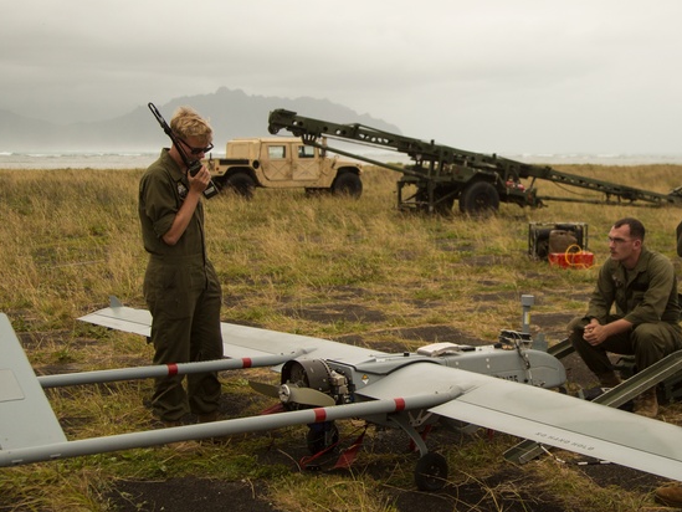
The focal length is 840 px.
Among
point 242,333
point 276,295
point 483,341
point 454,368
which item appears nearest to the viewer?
point 454,368

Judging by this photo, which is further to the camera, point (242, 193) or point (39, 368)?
point (242, 193)

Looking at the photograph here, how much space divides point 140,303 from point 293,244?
15.3 feet

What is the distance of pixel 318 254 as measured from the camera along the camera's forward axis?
46.3 ft

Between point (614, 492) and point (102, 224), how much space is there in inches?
546

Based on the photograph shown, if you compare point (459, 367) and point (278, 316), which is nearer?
point (459, 367)

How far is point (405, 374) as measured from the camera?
5.05 meters

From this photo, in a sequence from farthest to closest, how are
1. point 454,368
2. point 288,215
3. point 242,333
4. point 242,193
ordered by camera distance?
point 242,193 → point 288,215 → point 242,333 → point 454,368

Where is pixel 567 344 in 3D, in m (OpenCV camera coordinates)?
(1.84, 0.73, 6.74)

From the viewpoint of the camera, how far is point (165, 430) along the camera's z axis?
3737mm

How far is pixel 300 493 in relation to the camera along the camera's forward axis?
473cm

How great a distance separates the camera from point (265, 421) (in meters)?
4.00

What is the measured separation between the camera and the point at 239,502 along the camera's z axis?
4.74 m

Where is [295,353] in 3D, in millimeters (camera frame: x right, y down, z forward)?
(-305, 668, 5914)

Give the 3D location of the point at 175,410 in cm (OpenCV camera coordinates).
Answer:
(-108, 103, 585)

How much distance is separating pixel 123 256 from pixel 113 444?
9031mm

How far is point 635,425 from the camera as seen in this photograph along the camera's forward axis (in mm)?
4022

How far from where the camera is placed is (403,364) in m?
5.18

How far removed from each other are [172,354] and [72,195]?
713 inches

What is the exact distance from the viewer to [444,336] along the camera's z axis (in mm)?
8854

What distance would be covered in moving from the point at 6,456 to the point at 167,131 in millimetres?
2591

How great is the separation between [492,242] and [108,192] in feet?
40.3

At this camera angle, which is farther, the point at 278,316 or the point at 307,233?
the point at 307,233
